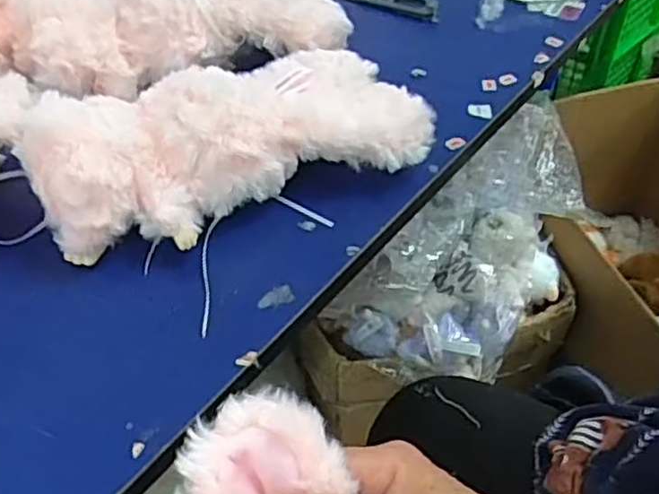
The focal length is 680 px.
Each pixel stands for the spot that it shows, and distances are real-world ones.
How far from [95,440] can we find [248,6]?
12.01 inches

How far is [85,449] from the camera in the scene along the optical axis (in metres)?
0.309

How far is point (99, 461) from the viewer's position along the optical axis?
0.305m

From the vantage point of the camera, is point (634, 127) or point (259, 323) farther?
point (634, 127)

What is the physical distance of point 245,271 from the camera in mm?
384

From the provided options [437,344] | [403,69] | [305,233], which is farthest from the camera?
[437,344]

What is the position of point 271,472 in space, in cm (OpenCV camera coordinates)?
(-2.3, 8.7, 25.7)

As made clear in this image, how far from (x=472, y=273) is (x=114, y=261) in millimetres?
385

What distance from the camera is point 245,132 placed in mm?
383

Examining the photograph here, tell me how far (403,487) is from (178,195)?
20.0cm

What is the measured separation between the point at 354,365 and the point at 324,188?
32.3cm

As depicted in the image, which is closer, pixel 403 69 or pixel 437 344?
pixel 403 69

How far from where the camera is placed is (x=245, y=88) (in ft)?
1.298

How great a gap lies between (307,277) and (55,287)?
14.1 cm

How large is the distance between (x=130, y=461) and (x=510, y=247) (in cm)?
48.5

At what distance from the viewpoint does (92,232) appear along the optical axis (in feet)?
1.200

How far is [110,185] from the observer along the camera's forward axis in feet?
1.181

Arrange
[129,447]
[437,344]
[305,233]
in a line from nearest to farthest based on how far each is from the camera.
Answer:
[129,447] < [305,233] < [437,344]

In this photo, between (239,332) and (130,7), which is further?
(130,7)

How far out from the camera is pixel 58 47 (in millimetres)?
443

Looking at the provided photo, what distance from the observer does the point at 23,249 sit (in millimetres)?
391

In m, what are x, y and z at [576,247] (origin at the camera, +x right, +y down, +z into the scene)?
(0.270, 0.002, 0.758)

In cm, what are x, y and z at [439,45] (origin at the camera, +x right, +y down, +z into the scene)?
(8.3, -15.1, 53.4)
